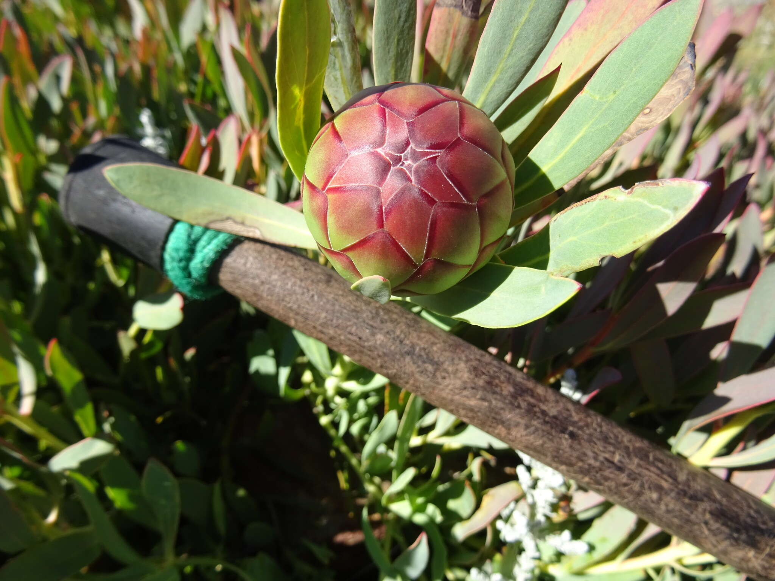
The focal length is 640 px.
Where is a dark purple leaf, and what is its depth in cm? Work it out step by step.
Pixel: (663, 291)
Edge pixels: (605, 348), (720, 234)
Size in the image = sqrt((720 - 605)^2 + (348 - 234)^2) = 162 px
Physical size ≈ 5.7 cm
Distance = focal length * physical size / size in the image = 640 * 5.7 / 162 = 22.5 cm
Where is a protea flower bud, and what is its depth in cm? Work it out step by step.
Pixel: (408, 188)
Edge pixels: (301, 185), (512, 190)
Size in the image = sqrt((512 - 301)^2 + (190 - 185)^2) = 211 px
Physical size ≈ 5.7 cm
Distance = focal length * physical size / size in the image = 640 * 5.7 / 211 = 17.3 cm
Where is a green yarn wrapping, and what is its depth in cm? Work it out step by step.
Pixel: (194, 258)
Edge pixels: (189, 297), (198, 226)
Size in the image = sqrt((198 - 189)^2 + (297 - 226)^2) = 72 px
Physical size ≈ 2.6 cm
Distance = focal length * physical size / size in the image = 640 * 2.6 / 72 = 23.1 cm
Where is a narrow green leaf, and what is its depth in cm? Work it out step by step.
Pixel: (209, 204)
Edge pixels: (104, 170), (312, 236)
Size in the image = sqrt((312 - 104)^2 + (236 - 170)^2) = 218 px
Physical size ≈ 7.1 cm
Distance = focal length * physical size / size in the image = 640 * 7.1 / 218 = 20.8 cm
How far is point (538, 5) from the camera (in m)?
0.186
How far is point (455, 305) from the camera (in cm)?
19.0
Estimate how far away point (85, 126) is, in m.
0.324
